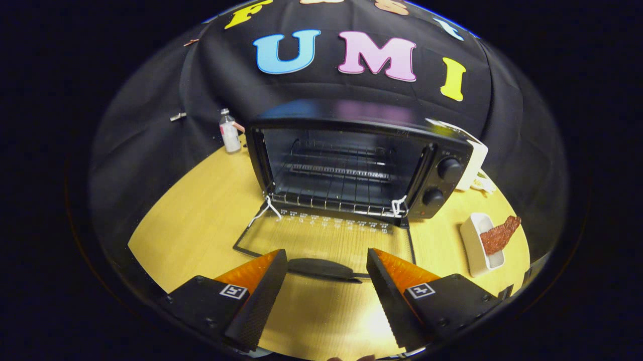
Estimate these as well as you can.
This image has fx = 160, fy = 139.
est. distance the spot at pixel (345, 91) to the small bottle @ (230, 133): 523 millimetres
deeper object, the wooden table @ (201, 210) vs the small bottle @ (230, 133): the small bottle
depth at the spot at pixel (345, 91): 612 millimetres
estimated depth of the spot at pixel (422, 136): 174 millimetres
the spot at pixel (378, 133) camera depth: 183 millimetres
